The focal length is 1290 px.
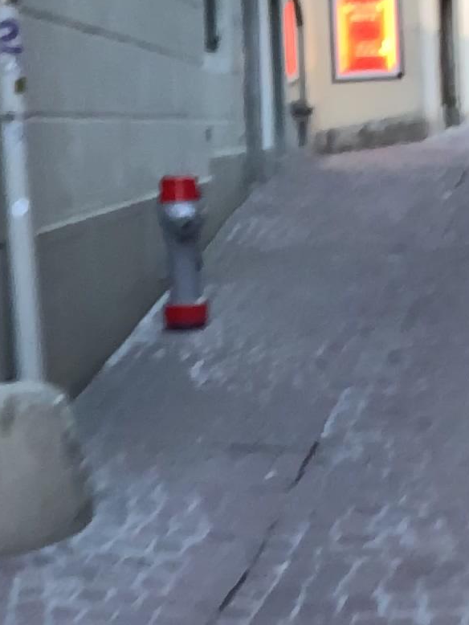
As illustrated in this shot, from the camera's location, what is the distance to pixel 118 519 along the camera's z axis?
4187 mm

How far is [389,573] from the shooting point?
11.9 ft

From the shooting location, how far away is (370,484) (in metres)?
4.36

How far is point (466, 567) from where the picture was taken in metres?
3.61

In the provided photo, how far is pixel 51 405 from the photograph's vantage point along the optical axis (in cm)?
399
